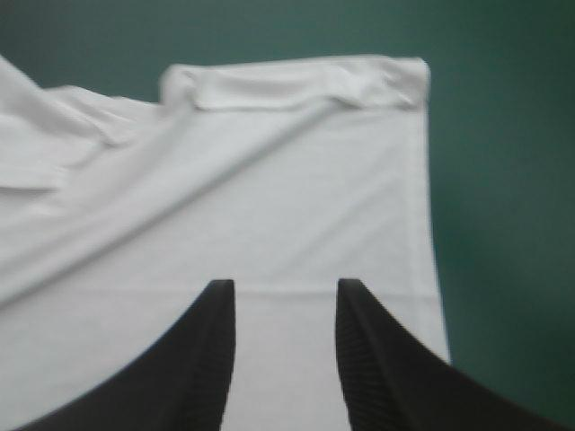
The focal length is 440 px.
<question>Please tell me whether the surface at (x=242, y=391) or the surface at (x=402, y=173) is farther from the camera.</question>
<answer>the surface at (x=402, y=173)</answer>
<question>Guess how far the surface at (x=214, y=305) is from the lens.</question>
<answer>98 mm</answer>
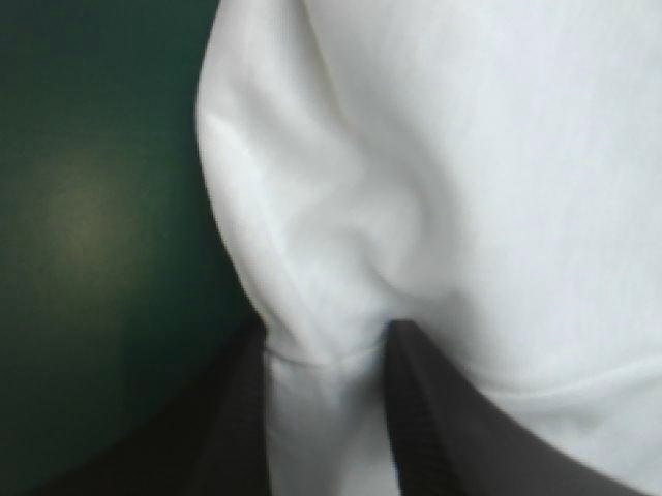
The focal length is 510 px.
<question>Guess how far the surface at (x=360, y=416) is from the lens.</question>
<answer>120 mm</answer>
